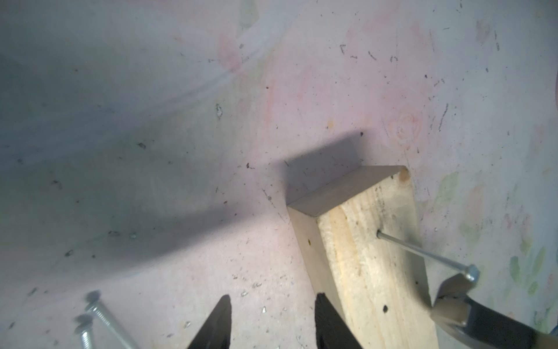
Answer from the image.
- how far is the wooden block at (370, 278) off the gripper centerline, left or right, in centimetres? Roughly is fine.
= right 6
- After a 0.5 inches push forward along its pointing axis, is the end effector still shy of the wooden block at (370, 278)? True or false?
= true
